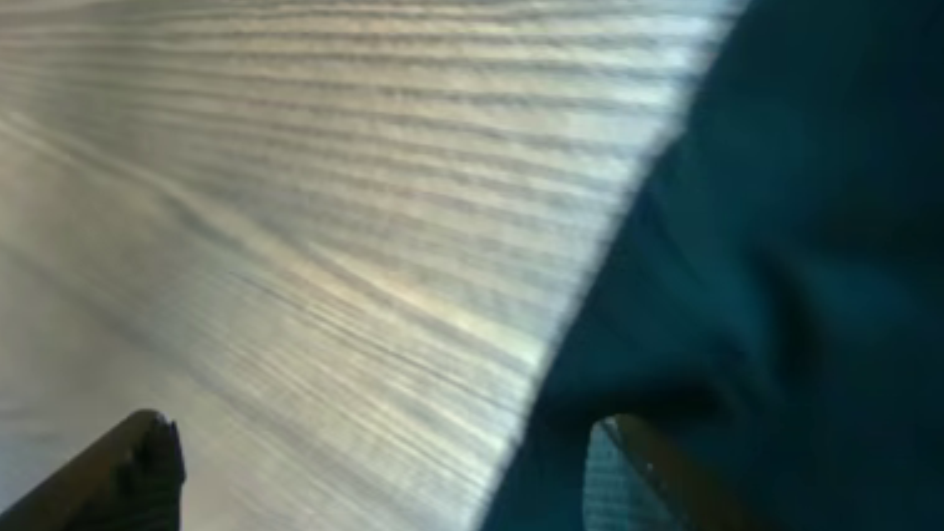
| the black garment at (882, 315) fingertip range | 122 mm |
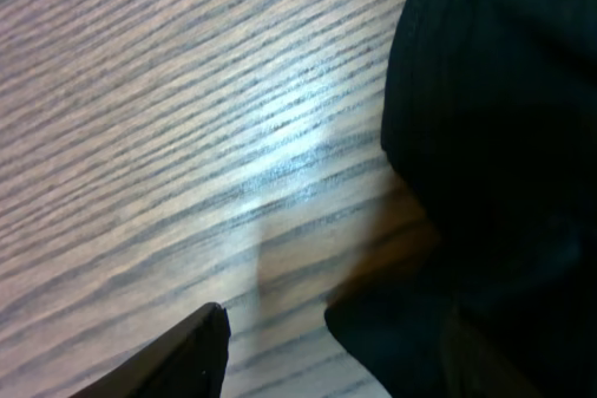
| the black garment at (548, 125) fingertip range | 77 mm |
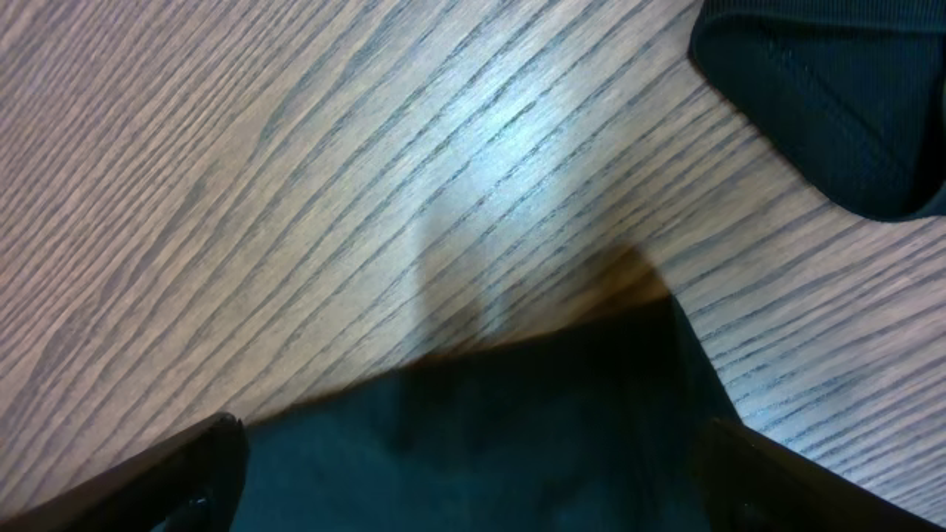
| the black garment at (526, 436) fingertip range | 86 mm |
